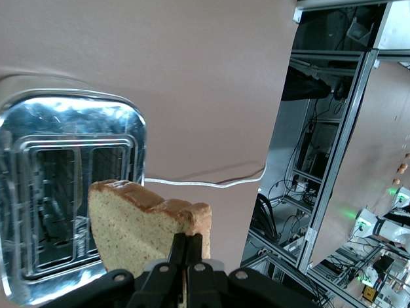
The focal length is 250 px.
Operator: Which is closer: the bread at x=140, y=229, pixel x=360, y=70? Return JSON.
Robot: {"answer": "bread at x=140, y=229"}
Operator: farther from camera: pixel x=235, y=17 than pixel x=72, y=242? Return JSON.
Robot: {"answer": true}
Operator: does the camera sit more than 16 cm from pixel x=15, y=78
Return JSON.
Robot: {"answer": true}
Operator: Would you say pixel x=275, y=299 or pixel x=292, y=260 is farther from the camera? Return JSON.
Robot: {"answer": "pixel x=292, y=260"}
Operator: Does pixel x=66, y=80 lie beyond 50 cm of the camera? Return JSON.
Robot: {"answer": false}
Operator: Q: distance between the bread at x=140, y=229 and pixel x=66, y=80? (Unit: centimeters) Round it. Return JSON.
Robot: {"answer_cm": 31}
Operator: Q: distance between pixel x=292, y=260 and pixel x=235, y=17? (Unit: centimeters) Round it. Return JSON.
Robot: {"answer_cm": 140}
